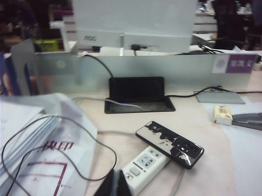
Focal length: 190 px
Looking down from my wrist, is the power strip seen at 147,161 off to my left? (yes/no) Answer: No
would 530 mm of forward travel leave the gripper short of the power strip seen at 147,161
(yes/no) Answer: No
